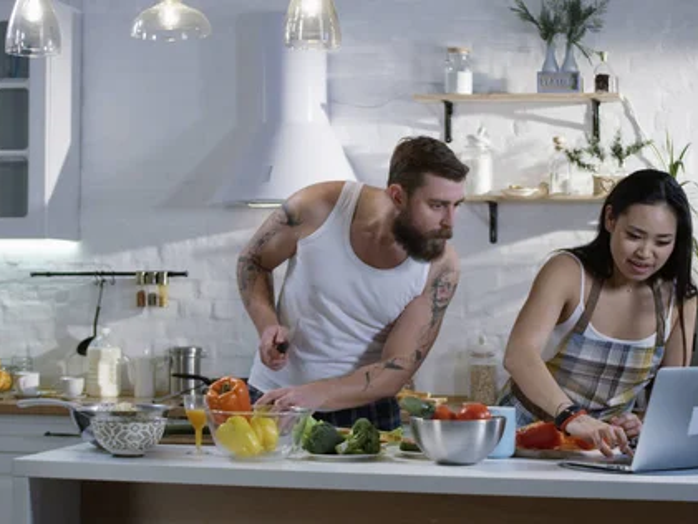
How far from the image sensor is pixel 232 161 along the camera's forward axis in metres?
5.89

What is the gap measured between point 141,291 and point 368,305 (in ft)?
7.52

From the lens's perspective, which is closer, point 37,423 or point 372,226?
point 372,226

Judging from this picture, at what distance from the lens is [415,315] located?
12.8 feet

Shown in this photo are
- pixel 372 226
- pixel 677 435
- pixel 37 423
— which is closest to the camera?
pixel 677 435

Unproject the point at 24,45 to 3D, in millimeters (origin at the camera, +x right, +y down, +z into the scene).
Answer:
(-841, -560, 3519)

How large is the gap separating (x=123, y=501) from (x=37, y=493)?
214mm

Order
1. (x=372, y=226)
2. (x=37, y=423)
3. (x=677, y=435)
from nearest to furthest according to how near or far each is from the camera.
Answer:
(x=677, y=435) → (x=372, y=226) → (x=37, y=423)

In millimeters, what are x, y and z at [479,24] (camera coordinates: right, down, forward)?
(551, -1001, 5682)

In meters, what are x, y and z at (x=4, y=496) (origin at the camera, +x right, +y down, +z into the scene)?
(-1.41, 0.96, 5.55)

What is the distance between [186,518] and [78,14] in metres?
3.60

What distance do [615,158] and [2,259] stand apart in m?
2.80

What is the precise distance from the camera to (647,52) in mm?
5548

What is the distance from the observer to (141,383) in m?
5.80

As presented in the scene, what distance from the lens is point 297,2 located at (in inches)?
132

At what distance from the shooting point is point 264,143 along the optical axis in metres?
5.63

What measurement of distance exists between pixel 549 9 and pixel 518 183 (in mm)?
731

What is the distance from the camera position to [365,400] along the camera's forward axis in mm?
3806

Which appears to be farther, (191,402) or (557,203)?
(557,203)

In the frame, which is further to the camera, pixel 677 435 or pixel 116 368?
pixel 116 368

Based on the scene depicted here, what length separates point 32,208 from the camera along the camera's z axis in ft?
19.2

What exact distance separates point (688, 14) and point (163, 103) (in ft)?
7.54

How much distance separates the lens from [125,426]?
9.57 feet
